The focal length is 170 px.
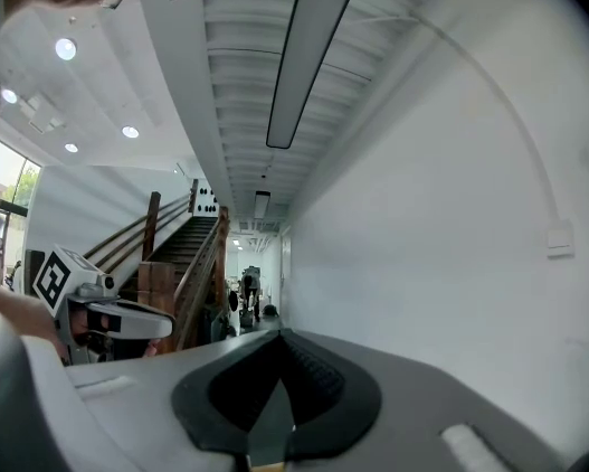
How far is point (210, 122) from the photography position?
3.921 feet

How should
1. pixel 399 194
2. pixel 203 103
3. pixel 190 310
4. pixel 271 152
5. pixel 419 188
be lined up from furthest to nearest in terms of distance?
pixel 271 152 > pixel 190 310 > pixel 203 103 > pixel 399 194 > pixel 419 188

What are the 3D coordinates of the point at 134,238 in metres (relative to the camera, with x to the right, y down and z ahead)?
(-2.579, 0.011, 2.069)

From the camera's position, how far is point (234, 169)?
2184 mm

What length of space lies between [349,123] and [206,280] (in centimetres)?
236.1

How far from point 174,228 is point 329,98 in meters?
4.141

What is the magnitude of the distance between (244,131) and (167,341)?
187.1 cm

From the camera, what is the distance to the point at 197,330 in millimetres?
1693

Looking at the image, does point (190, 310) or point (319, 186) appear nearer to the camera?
point (190, 310)

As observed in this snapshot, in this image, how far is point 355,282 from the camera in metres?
1.163

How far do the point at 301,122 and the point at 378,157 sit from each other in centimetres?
88.3

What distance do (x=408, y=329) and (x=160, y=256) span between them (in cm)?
354.7

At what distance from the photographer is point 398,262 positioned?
0.810m

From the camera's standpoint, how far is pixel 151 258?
2.393 metres

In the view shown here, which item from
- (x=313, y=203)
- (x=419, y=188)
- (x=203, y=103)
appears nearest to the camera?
(x=419, y=188)

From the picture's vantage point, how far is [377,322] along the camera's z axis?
0.890 meters

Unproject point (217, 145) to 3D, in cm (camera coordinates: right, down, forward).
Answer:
(-76.7, -92.8, 151.2)

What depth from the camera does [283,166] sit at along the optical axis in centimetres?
218.1

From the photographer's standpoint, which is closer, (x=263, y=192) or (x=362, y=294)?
(x=362, y=294)

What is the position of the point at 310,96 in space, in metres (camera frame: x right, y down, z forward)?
(0.147, -1.147, 1.186)

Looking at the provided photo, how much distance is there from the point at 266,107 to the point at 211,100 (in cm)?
46.5

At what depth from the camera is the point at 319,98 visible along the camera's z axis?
3.959 ft

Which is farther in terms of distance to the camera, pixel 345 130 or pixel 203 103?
pixel 345 130
